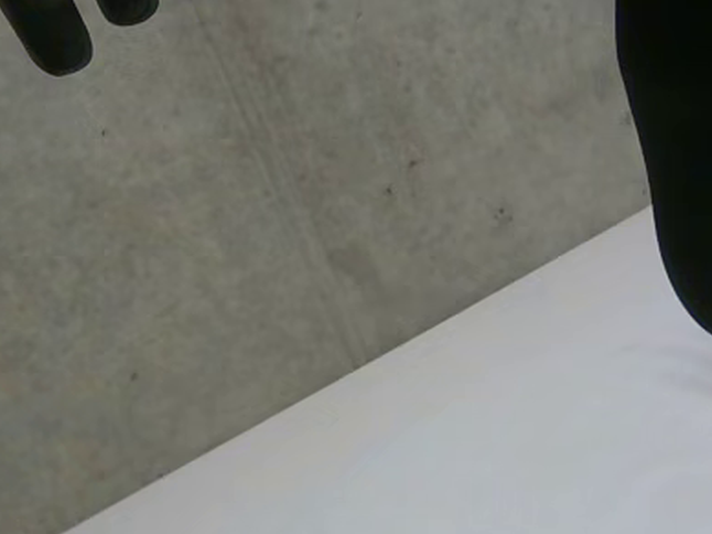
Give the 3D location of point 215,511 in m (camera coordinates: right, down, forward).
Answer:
(-0.111, 0.192, 0.571)

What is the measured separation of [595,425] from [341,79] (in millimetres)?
425

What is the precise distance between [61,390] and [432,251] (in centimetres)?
39.3

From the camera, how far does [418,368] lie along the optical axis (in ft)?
2.222

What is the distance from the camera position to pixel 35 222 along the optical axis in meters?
0.638

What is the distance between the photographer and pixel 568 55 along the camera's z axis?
2.658ft

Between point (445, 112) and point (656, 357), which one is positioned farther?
point (445, 112)

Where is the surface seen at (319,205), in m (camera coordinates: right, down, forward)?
(-0.037, -0.063, 0.727)

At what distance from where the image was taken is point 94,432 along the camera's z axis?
2.202 feet

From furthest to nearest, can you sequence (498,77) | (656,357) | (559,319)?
(498,77), (559,319), (656,357)

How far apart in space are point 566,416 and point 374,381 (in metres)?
0.240

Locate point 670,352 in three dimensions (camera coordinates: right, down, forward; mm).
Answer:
(220, 59, 509)

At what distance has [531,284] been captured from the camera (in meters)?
0.769

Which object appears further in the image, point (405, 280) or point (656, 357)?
point (405, 280)

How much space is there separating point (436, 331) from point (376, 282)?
0.081 m

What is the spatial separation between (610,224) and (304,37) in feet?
1.365

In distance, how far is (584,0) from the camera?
31.95 inches

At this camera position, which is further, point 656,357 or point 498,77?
point 498,77

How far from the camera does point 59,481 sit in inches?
26.16

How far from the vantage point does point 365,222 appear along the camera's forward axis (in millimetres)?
744

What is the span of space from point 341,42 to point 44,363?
420mm

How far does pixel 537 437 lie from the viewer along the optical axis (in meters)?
0.475

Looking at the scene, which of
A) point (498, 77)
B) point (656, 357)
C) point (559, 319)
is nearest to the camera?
point (656, 357)
